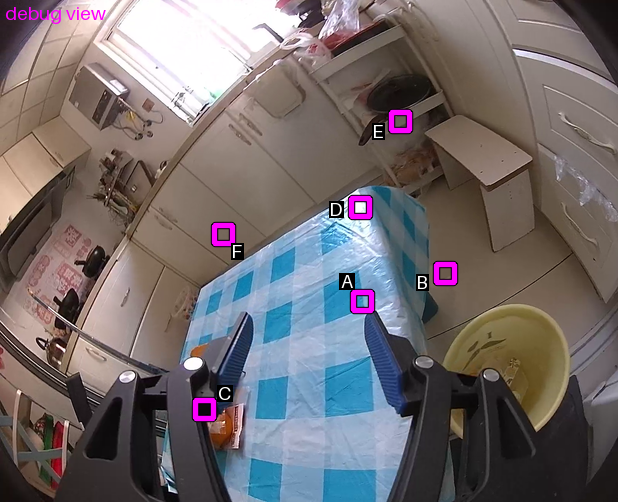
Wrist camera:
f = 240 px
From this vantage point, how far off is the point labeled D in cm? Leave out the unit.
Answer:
34.9
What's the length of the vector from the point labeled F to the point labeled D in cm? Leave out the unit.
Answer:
113.3
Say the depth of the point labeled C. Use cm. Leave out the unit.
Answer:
6.1
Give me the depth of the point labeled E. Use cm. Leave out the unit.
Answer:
65.1
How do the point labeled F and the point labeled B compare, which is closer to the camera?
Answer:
point labeled B
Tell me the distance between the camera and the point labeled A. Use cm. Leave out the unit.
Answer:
25.4
